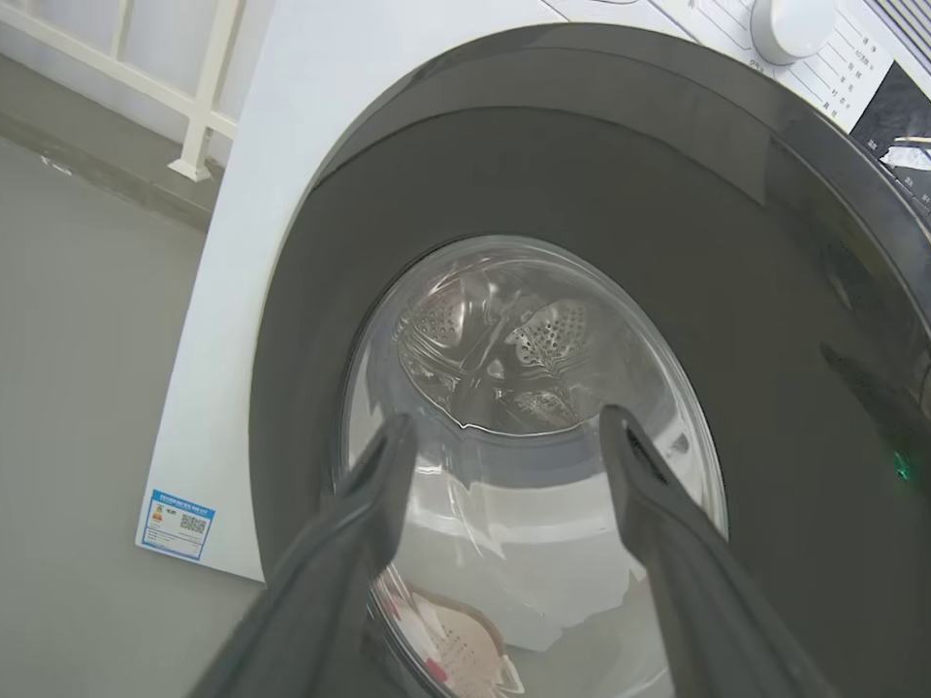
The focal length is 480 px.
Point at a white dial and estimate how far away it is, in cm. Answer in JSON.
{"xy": [795, 45], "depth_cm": 29.5}
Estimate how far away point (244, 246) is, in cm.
31.9
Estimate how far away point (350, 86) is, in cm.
27.5
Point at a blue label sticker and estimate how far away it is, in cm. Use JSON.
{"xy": [178, 520], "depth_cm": 47.2}
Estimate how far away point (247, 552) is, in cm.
50.5
